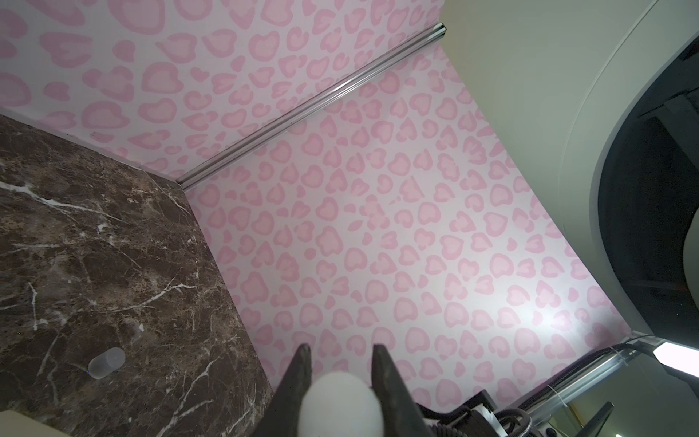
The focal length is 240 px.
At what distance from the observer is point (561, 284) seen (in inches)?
28.57

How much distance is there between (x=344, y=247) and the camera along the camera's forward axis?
2.480 ft

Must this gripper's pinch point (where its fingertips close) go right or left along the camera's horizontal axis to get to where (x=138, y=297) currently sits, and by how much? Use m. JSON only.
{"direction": "left", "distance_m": 0.338}

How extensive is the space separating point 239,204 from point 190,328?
1.241 ft

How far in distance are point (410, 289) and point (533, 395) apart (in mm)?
415

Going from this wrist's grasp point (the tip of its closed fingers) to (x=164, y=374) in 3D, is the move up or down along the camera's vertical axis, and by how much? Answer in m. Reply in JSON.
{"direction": "down", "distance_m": 0.181}

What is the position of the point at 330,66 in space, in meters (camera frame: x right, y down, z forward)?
(-0.027, -0.408, 0.705)

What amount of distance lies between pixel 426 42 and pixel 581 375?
1009 mm

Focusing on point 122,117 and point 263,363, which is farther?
point 263,363

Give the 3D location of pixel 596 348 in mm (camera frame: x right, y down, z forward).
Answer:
(732, 347, 696)

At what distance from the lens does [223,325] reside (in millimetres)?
587

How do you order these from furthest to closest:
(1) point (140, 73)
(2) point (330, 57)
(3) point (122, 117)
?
(2) point (330, 57), (3) point (122, 117), (1) point (140, 73)

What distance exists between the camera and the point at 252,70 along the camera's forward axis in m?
0.57

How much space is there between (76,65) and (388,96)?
0.73 m

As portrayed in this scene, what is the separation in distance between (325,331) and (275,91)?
65.7 cm

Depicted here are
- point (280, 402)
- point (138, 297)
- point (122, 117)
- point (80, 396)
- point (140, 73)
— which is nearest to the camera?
point (280, 402)

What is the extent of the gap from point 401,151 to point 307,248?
0.41 meters

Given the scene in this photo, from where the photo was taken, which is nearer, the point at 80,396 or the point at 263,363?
the point at 80,396

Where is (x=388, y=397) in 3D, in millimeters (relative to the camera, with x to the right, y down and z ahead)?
(13, 46, 67)

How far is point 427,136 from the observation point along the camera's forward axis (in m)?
0.79

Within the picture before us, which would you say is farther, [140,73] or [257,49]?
[257,49]

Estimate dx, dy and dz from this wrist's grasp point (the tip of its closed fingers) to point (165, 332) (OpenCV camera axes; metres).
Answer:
(-0.304, 0.136, 0.334)

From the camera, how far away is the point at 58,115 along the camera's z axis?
1.411ft

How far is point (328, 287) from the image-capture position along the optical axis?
29.22 inches

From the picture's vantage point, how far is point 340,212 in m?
0.77

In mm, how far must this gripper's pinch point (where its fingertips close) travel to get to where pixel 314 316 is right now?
681

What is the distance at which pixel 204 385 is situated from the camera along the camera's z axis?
17.70 inches
